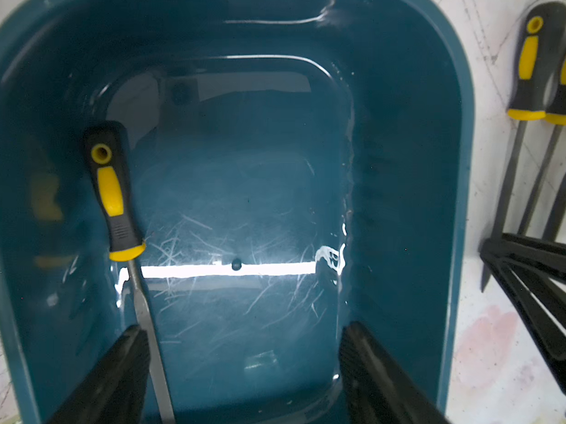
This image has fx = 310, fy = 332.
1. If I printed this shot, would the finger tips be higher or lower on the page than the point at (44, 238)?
Lower
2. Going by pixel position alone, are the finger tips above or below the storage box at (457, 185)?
Below
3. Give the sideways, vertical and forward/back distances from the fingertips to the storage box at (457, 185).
Right 0.081 metres, then up 0.029 metres, then forward 0.039 metres
